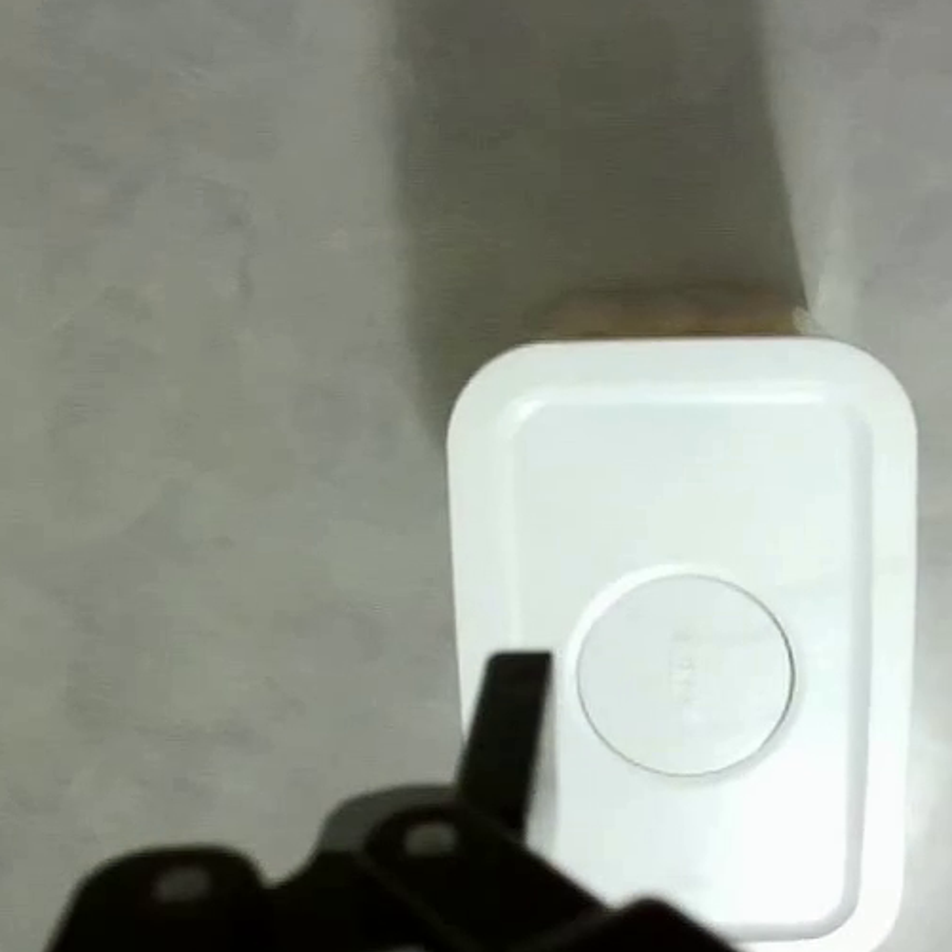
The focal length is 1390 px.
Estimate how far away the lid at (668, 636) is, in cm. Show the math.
Real span ≈ 10.6 cm
Endpoints: (456, 636), (914, 636)
Apparent span = 914 − 456 = 458 px
Depth = focal length × real span ÷ apparent span = 1390 × 10.6 ÷ 458 = 32.2 cm
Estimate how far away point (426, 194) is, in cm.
45.5
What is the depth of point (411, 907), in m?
0.11
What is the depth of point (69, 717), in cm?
51.0
